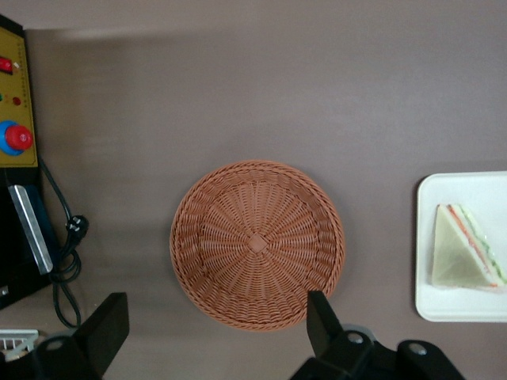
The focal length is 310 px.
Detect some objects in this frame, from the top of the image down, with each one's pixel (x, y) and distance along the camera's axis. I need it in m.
black yellow control box: [18, 153], 0.523 m
white square plate: [484, 193], 0.527 m
brown wicker basket: [249, 241], 0.561 m
sandwich: [463, 257], 0.538 m

